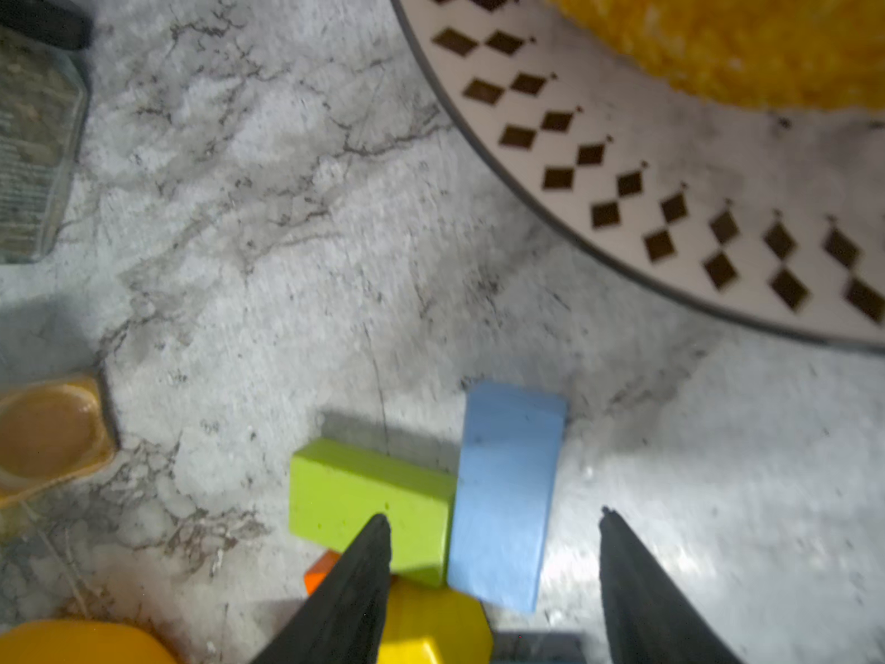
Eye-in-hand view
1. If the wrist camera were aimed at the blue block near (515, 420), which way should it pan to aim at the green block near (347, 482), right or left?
Left
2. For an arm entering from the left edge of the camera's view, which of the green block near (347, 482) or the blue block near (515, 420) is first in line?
The green block
